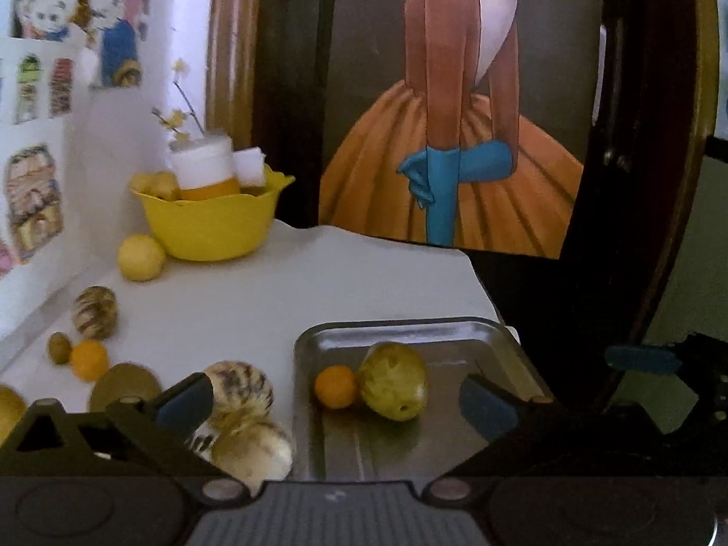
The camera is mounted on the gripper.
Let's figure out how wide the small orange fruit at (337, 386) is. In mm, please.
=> 33 mm
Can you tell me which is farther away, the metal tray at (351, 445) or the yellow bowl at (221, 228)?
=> the yellow bowl
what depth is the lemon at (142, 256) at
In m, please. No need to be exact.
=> 0.41 m
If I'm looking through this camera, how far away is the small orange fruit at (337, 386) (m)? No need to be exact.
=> 0.28 m
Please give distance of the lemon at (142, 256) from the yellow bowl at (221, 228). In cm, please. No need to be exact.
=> 10 cm
